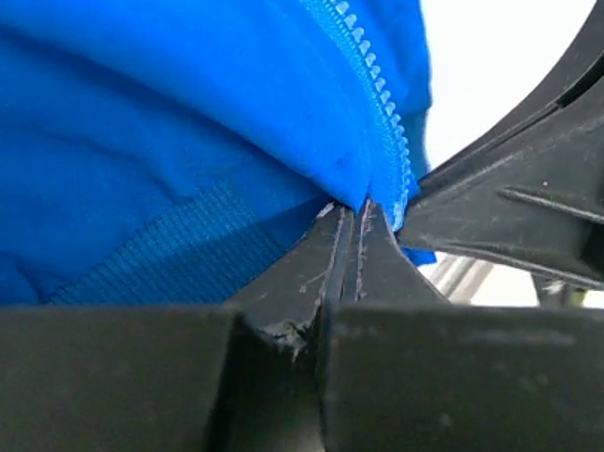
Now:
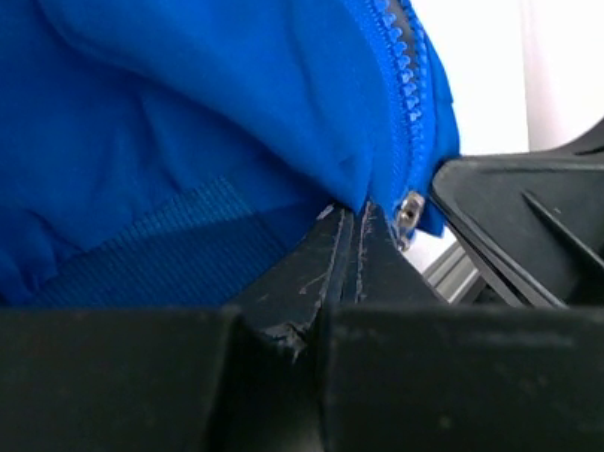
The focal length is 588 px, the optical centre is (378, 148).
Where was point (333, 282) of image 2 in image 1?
on the gripper
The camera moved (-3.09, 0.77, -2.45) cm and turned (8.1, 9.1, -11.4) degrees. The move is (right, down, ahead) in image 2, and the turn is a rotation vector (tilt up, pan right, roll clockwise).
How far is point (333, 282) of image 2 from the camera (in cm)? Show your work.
Match in image 1: it moves with the camera, so can't triangulate
Depth by eye ≈ 9.2 cm
